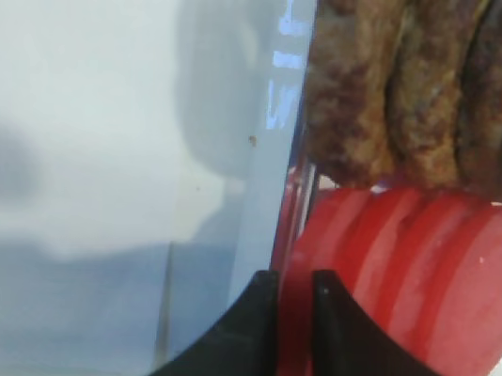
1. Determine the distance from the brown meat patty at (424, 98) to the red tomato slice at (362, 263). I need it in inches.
2.0
